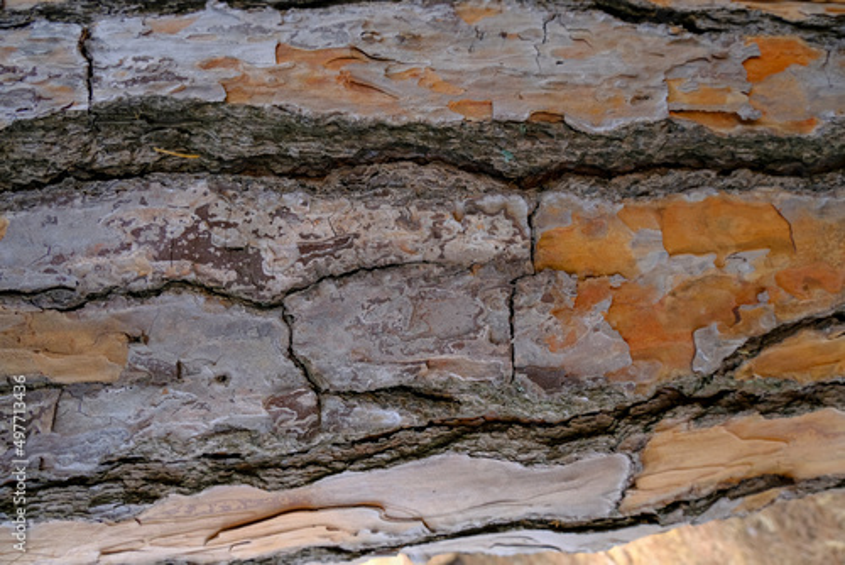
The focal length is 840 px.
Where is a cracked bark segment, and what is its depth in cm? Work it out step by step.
Position in the image: (404, 329)
Endpoints: (293, 332), (509, 327)
Span in the image = sqrt((509 - 293)**2 + (332 - 327)**2) = 216 px
Physical span ~ 7.5 cm
Distance = focal length * physical span / span in the image = 840 * 7.5 / 216 = 29.2 cm
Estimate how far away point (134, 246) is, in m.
0.284
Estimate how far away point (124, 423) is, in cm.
29.4
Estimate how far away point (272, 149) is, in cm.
29.1
